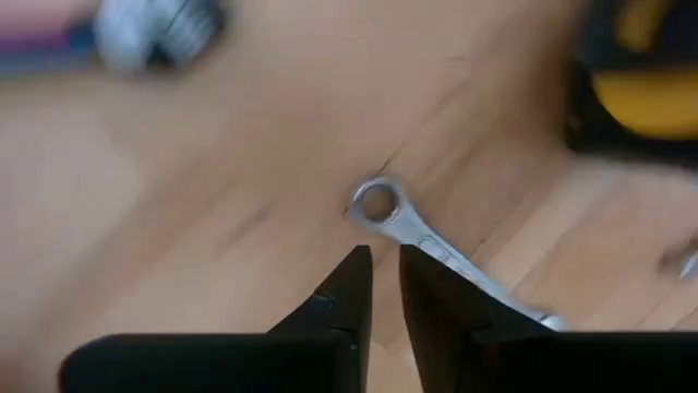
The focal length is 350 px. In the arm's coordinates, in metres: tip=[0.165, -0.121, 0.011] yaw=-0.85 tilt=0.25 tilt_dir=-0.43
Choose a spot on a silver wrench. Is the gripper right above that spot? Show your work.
Silver wrench: pixel (404, 225)
Where the gripper would land: (369, 241)
Error right in the image ≈ 0.012 m
Error up in the image ≈ 0.006 m
Image right, in the arm's axes = (cos(yaw), sin(yaw)) = (cos(-0.85), sin(-0.85)) = (0.660, -0.751)
Image up, in the arm's axes = (-sin(yaw), cos(yaw)) = (0.751, 0.660)
Move = error right · image right + error up · image up = 0.012 · (0.660, -0.751) + 0.006 · (0.751, 0.660) = (0.012, -0.005) m
New position = tip + move = (0.165, -0.121) + (0.012, -0.005) = (0.177, -0.126) m
Distance to move = √(0.012² + (-0.005)²) = 0.013 m
Lined up (within 0.02 m)? 0.013 < 0.02, so yes
